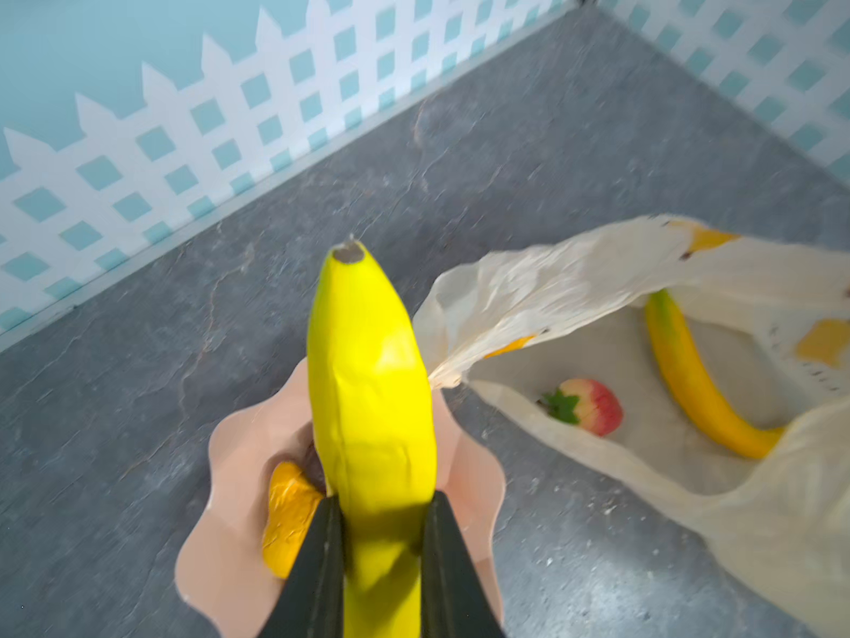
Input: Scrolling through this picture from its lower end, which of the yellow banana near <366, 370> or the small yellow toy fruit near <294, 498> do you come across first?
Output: The small yellow toy fruit.
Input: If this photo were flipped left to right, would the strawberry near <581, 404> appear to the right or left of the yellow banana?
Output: Left.
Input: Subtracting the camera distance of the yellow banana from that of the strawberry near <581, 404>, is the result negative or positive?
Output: Positive.
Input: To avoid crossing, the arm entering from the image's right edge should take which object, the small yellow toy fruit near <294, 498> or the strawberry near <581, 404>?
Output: The strawberry.
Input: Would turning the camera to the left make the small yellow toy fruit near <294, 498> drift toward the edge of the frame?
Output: No.
